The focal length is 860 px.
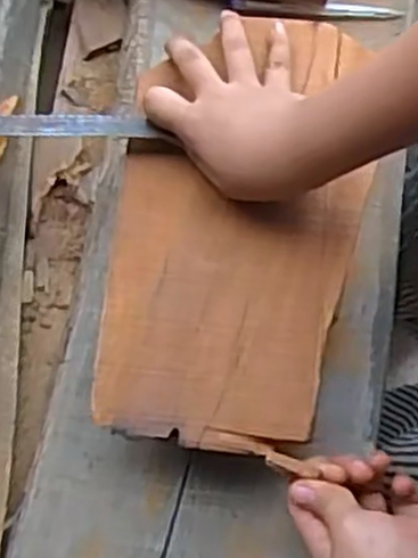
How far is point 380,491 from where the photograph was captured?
0.542m

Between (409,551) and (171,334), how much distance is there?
0.607ft

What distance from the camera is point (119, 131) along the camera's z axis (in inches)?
22.00

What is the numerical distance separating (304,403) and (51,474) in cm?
17.7

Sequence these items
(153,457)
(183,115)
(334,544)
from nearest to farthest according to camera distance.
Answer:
(334,544), (183,115), (153,457)

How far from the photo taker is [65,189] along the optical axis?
662 mm

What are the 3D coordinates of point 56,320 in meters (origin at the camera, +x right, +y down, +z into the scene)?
(-0.112, 0.030, 0.646)

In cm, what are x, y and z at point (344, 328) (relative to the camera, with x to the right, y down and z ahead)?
(9.6, 3.4, 61.6)

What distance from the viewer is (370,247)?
2.049 feet

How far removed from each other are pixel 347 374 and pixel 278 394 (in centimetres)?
8.5

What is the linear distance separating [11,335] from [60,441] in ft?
0.275

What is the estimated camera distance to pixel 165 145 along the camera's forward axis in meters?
0.567

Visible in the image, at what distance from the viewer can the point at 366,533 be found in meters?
0.469

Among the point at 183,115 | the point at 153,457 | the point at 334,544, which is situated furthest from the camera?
the point at 153,457

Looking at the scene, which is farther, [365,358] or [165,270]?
[365,358]

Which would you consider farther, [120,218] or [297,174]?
[120,218]

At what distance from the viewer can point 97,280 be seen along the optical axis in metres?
0.618

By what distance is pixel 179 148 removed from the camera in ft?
1.857

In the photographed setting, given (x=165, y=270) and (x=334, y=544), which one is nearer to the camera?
(x=334, y=544)

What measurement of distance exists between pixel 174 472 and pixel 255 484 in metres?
0.054

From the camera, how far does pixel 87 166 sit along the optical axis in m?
0.664

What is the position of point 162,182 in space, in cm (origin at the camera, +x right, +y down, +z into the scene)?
(-3.1, -6.3, 56.3)

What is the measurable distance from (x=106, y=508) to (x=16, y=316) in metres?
0.149
